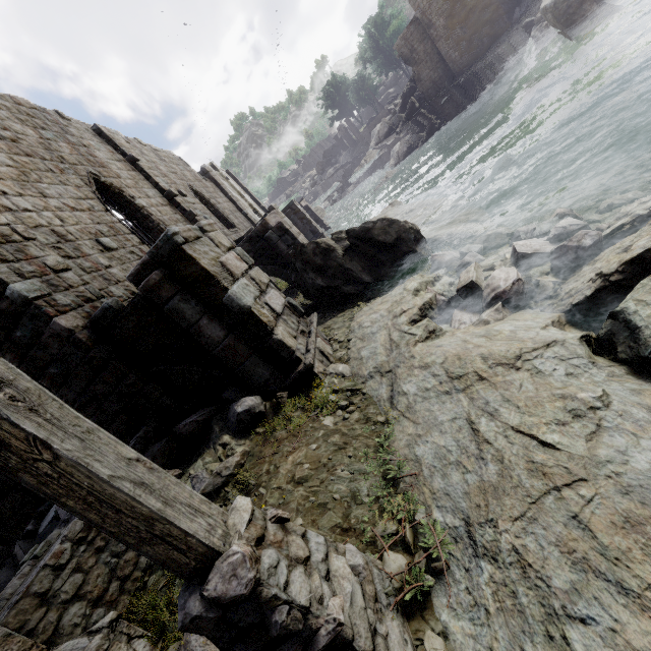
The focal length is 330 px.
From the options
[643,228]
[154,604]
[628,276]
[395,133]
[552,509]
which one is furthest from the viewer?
[395,133]

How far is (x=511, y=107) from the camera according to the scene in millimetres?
16438

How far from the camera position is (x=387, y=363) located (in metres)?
5.61

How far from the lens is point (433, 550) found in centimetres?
270

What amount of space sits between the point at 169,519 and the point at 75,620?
2690mm

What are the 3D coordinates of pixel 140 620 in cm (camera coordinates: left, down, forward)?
(186, 297, 327)

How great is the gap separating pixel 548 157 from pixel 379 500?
36.4ft

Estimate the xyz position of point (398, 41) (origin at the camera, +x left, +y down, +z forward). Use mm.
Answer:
(-7611, -29751, 34062)

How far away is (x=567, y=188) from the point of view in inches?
321

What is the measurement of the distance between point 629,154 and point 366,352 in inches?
313

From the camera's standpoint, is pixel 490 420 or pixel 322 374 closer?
pixel 490 420

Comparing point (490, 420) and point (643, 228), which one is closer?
point (490, 420)

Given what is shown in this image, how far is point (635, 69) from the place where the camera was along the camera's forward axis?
11641 millimetres

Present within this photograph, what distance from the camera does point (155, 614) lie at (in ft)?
10.2

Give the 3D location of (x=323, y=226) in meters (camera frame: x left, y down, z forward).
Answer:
(0.15, -9.46, 31.05)

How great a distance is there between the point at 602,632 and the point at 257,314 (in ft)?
15.9

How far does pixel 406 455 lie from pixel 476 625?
1627 mm

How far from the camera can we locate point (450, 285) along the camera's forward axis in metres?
6.93

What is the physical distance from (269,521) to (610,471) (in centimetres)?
239

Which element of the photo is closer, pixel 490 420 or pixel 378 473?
pixel 490 420

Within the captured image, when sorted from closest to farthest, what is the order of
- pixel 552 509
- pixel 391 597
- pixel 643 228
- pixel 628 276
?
pixel 552 509
pixel 391 597
pixel 628 276
pixel 643 228

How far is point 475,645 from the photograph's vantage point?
2139mm

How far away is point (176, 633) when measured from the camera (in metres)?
2.72
